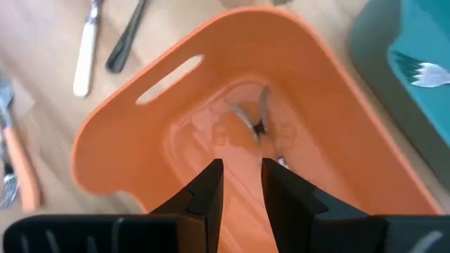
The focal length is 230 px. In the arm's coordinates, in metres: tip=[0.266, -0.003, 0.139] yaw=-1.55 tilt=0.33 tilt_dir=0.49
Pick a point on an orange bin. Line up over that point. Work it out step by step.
Orange bin: pixel (126, 140)
Going straight down, the gripper lands at: (253, 136)
Error right in the image ≈ -0.108 m
Error up in the image ≈ 0.001 m
Image right, in the arm's axes = (cos(yaw), sin(yaw)) = (cos(-1.55), sin(-1.55)) = (0.021, -1.000)
Image up, in the arm's axes = (-sin(yaw), cos(yaw)) = (1.000, 0.021)
Move = error right × image right + error up × image up = -0.108 × (0.021, -1.000) + 0.001 × (1.000, 0.021) = (-0.001, 0.108) m
Target = tip + move = (0.266, -0.003) + (-0.001, 0.108) = (0.265, 0.105) m
Distance to move = √((-0.001)² + 0.108²) = 0.108 m
Lined up before the move (within 0.02 m)? 0.108 ≥ 0.02, so no
